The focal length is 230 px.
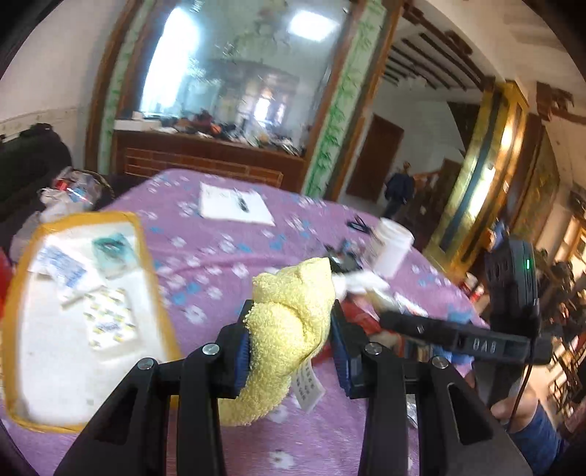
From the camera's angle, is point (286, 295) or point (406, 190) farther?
point (406, 190)

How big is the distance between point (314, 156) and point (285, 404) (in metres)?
1.45

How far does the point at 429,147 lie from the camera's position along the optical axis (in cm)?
397.2

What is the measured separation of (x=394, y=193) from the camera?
306.7 centimetres

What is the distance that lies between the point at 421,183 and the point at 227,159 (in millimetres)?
3165

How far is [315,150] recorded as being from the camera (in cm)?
139.0

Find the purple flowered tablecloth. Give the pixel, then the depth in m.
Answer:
[220,256], 0.331 m

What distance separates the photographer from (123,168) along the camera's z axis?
3.439 ft

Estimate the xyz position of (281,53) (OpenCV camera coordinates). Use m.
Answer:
(-0.065, -1.188, 1.010)

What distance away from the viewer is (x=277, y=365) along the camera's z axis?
0.273ft

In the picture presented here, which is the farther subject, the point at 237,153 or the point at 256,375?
the point at 237,153

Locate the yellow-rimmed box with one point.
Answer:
(22, 278)

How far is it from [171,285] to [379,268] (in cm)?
39.4

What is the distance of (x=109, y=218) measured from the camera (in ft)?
0.87

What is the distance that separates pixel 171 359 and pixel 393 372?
0.15 meters

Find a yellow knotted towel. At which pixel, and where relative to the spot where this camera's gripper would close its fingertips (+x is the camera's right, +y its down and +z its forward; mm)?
[289, 315], offset (-1, -5, -37)

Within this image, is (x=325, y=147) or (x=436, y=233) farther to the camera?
(x=436, y=233)

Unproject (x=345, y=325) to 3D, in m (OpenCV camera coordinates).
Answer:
(0.023, 0.035, 0.093)

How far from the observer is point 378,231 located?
0.46 m

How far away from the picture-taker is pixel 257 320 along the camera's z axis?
9.2cm
